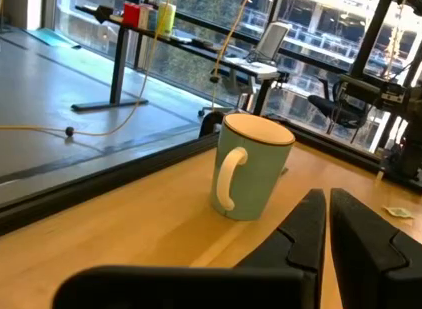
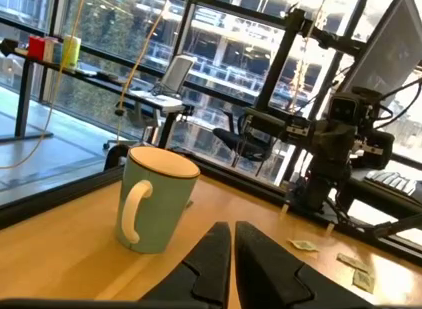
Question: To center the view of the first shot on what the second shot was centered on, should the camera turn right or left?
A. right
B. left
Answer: A. right

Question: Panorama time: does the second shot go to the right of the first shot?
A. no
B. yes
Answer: B. yes

